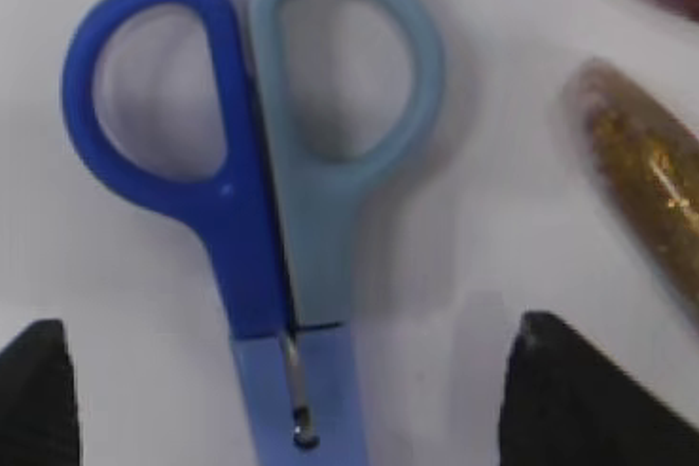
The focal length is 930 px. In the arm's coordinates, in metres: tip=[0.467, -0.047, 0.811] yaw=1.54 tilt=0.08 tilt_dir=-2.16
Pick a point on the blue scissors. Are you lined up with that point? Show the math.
Blue scissors: at (262, 222)
Going straight down, the gripper lands at: (291, 278)
Gap right in the image ≈ -0.004 m
Gap up in the image ≈ 0.009 m
Image right, in the arm's axes = (cos(yaw), sin(yaw)) = (cos(1.54), sin(1.54)) = (0.031, 1.000)
Image up, in the arm's axes = (-sin(yaw), cos(yaw)) = (-1.000, 0.031)
Move = gap right × image right + gap up × image up = -0.004 × (0.031, 1.000) + 0.009 × (-1.000, 0.031) = (-0.009, -0.004) m
Goal = tip + move = (0.467, -0.047) + (-0.009, -0.004) = (0.458, -0.051) m
Length of the move = √((-0.009)² + (-0.004)²) = 0.010 m
Lined up (within 0.02 m)? 0.010 < 0.02, so yes
